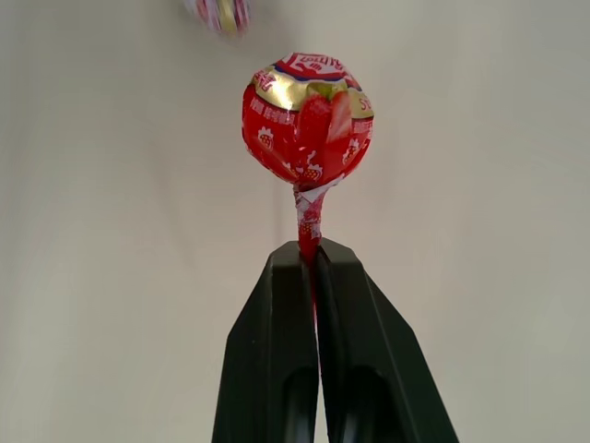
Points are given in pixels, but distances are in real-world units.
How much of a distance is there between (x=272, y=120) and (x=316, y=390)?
0.05 m

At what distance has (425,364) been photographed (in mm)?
63

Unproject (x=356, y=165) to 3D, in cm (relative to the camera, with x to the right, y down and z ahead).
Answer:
(1.5, -1.3, 8.3)

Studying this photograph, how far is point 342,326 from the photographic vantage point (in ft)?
0.22

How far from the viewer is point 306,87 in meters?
0.07

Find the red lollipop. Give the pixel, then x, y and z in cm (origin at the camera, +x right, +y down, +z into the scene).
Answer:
(307, 115), at (0.4, -2.2, 7.4)

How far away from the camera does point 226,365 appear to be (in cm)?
6.4

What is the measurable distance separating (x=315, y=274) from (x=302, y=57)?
4.9 centimetres

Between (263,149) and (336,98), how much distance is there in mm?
19

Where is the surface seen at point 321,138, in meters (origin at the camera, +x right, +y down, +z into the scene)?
(0.006, -0.017, 0.076)

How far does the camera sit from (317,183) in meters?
0.08

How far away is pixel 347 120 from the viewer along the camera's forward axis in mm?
77

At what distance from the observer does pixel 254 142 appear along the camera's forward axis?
0.08m

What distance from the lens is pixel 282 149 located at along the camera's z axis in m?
0.08

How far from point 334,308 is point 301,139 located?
0.04 meters
